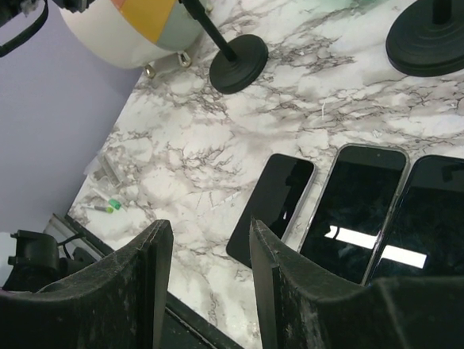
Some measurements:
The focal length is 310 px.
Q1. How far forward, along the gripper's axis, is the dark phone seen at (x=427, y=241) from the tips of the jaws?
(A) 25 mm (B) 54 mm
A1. B

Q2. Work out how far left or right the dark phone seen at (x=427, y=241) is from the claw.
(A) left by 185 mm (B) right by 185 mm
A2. B

